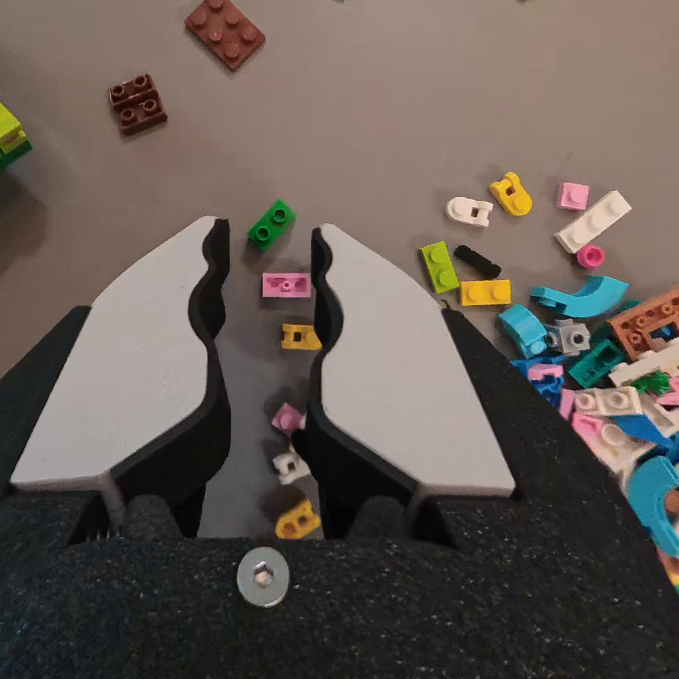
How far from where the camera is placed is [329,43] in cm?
14.4

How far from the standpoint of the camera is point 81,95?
13.5cm

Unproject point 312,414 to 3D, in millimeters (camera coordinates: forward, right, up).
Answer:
(76, -5, -11)

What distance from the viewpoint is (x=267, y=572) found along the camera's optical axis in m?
0.06

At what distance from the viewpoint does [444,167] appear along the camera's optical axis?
0.510 ft

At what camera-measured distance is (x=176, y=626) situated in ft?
0.16

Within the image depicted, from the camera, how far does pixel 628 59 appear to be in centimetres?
15.8

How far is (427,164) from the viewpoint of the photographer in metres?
0.15

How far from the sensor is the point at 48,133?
136mm

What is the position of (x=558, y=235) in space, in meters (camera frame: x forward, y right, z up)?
(0.160, 0.071, 0.037)

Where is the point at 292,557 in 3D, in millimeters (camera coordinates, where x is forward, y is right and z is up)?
(56, -6, -23)

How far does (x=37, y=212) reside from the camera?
14.0 centimetres
